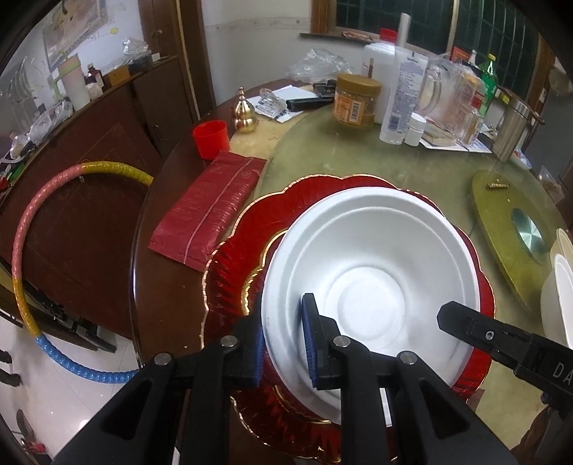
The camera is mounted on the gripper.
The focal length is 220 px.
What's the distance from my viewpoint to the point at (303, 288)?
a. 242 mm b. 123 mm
b. 123 mm

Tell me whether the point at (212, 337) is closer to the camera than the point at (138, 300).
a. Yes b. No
a. Yes

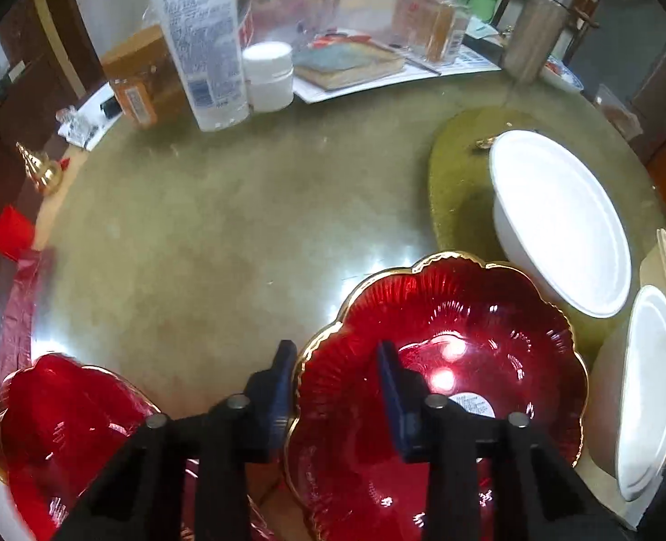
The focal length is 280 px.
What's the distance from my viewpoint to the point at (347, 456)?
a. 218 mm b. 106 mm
b. 106 mm

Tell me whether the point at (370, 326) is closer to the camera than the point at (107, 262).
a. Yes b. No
a. Yes

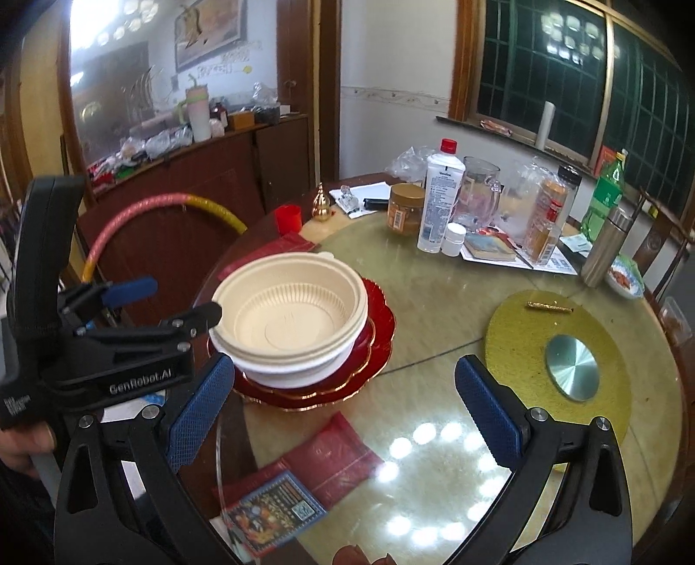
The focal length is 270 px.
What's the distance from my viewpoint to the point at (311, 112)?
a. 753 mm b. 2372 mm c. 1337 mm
c. 1337 mm

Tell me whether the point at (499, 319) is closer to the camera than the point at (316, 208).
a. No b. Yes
b. Yes

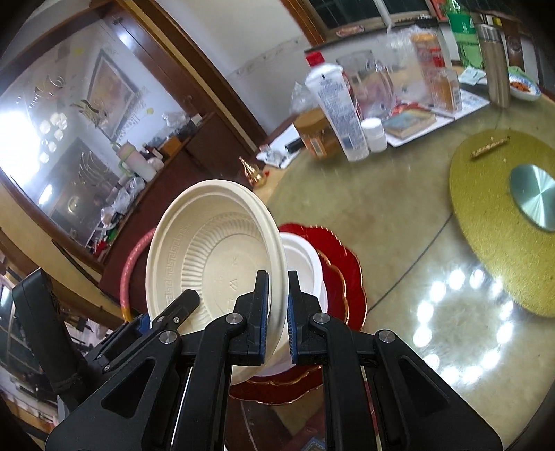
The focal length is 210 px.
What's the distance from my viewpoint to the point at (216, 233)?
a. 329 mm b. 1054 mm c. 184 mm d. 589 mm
c. 184 mm

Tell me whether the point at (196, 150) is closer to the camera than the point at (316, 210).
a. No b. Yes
a. No

